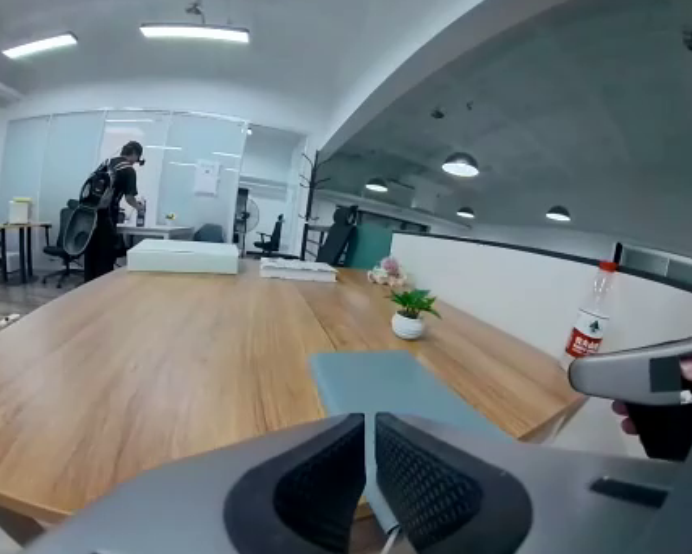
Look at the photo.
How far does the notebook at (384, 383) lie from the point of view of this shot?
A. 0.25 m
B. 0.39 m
A. 0.25 m

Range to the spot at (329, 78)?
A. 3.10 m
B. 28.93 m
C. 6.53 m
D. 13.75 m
A. 3.10 m

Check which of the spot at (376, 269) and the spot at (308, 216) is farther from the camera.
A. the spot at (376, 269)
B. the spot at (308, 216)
B. the spot at (308, 216)

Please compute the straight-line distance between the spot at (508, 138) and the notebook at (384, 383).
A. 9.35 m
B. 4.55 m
B. 4.55 m

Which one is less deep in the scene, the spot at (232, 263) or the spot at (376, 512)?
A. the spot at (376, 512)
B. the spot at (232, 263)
A. the spot at (376, 512)

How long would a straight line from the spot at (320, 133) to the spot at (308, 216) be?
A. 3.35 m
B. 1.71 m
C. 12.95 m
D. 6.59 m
B. 1.71 m

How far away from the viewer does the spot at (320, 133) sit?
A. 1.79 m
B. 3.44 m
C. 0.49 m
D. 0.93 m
B. 3.44 m

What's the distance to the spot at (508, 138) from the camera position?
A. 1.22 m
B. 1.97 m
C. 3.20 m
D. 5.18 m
C. 3.20 m

